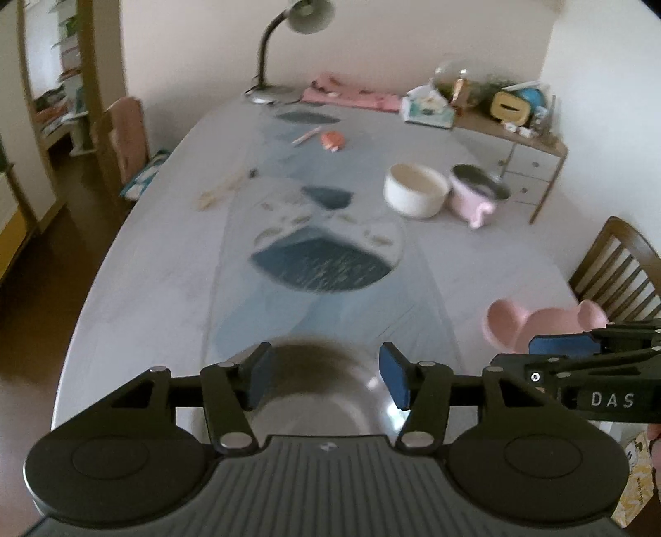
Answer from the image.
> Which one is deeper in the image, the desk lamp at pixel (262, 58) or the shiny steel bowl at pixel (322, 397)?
The desk lamp, I'd say.
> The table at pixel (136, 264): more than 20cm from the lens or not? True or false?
True.
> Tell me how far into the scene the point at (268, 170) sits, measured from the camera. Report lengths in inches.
Close to 23in.
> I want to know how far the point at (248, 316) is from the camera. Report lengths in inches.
Close to 14in.
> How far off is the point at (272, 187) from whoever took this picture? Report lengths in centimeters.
It's about 54cm away.
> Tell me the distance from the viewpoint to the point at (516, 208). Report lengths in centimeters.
Depth: 60cm.
